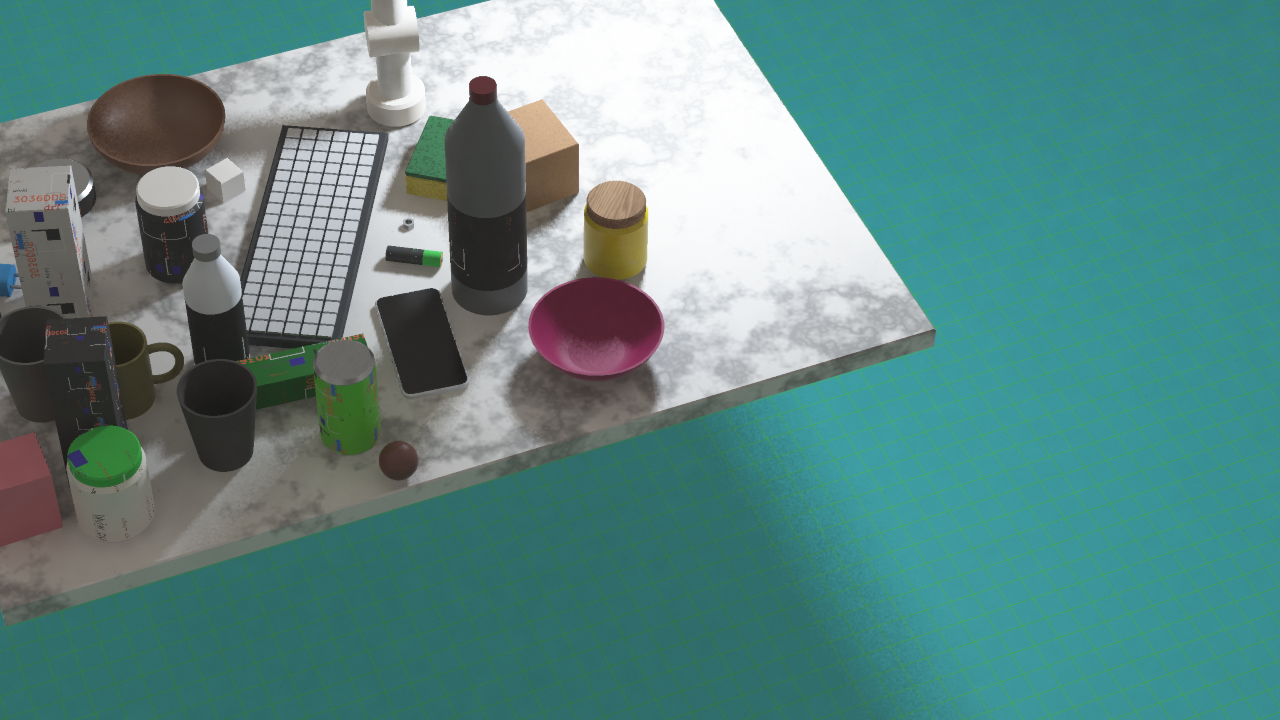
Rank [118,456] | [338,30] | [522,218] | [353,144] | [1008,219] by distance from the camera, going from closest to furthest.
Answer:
[118,456]
[522,218]
[353,144]
[1008,219]
[338,30]

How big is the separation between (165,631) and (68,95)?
46.58 inches

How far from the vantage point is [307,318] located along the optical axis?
3.07 meters

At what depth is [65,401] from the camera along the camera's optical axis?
2.81 m

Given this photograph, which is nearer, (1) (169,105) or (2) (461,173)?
(2) (461,173)

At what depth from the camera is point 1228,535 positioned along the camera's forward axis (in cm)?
401.2

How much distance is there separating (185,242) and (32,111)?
164.1cm

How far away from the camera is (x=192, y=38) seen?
15.553ft

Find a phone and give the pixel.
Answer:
[421,343]

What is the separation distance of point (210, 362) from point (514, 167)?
391 mm

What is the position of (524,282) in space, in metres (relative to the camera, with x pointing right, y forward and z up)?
(-0.132, 3.100, 0.089)

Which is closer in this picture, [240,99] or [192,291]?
[192,291]

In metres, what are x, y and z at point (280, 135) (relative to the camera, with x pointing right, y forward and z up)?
(-0.436, 3.281, 0.272)

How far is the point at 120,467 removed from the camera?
2797mm

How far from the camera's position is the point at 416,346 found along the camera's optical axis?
305.2 cm

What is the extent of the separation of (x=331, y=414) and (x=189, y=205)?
0.33 m

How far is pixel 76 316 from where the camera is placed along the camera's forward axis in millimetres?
3051

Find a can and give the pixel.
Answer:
(347, 397)

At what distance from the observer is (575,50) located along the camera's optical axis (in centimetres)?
341.8
